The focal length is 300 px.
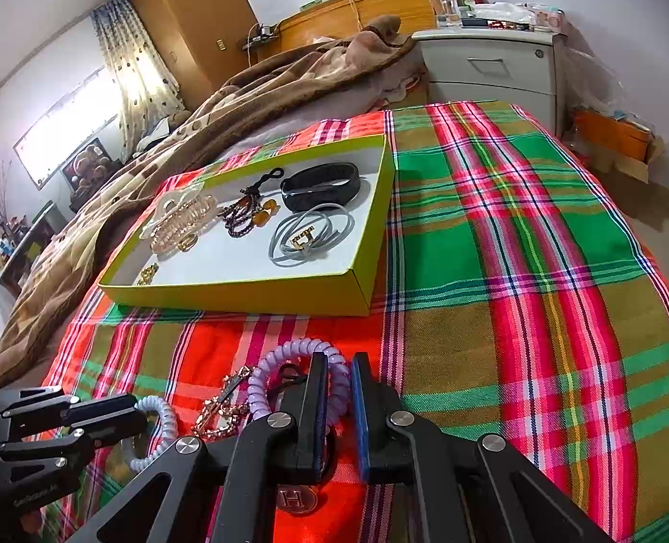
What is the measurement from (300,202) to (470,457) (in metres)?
0.20

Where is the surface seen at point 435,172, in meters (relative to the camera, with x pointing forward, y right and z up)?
(0.221, 0.081, 0.081)

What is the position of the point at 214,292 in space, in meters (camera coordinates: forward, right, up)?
(0.164, -0.070, -0.012)

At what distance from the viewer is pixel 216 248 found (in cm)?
24.1

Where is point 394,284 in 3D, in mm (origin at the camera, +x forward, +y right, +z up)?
(158, 32, -7)

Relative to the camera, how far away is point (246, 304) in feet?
0.54

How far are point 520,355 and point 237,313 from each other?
161 mm

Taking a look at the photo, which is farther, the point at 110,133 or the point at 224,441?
the point at 110,133

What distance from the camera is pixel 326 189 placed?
211 mm

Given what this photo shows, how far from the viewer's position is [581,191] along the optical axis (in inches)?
5.97

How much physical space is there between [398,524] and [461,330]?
89 mm

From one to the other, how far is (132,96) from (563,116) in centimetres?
282.7

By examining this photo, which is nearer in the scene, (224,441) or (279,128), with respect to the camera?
(224,441)

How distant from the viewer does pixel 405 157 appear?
0.817ft

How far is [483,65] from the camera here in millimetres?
567

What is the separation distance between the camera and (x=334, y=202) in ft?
0.70

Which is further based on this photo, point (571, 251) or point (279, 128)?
point (279, 128)

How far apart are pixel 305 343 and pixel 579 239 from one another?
0.553ft

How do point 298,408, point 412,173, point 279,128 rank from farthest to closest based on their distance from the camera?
point 279,128 > point 412,173 > point 298,408

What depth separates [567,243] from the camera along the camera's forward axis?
13.3 centimetres

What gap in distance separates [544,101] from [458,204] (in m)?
0.68

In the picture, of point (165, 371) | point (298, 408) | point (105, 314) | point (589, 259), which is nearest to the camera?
point (298, 408)

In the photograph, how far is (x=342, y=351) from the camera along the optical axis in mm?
141
